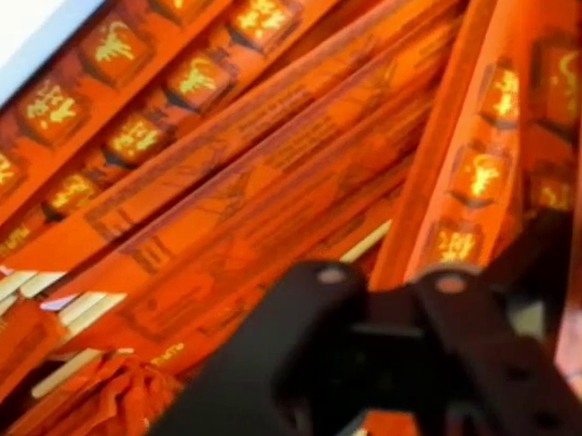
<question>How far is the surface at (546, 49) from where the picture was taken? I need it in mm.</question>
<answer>134 millimetres.</answer>
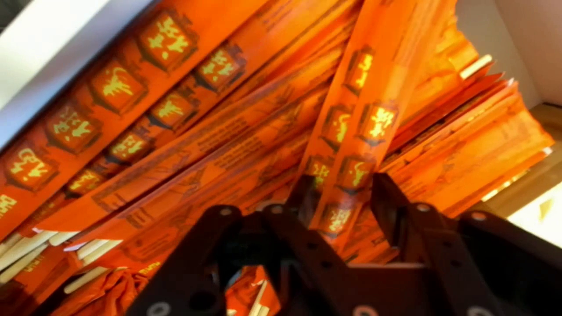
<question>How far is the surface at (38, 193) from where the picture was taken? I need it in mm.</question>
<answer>142 millimetres.</answer>
